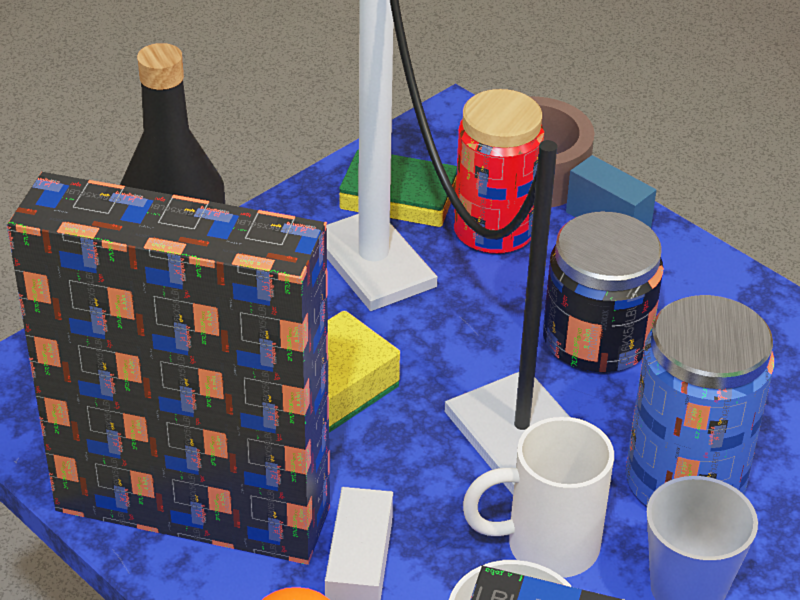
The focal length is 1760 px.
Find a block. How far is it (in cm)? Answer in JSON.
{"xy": [608, 192], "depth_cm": 149.4}
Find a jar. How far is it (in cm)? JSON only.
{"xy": [602, 291], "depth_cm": 133.8}
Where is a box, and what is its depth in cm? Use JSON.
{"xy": [178, 362], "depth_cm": 114.0}
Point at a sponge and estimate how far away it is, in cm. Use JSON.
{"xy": [407, 190], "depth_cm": 152.5}
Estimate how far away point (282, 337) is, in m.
1.101
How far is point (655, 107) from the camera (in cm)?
274.3
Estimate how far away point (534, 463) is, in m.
1.246
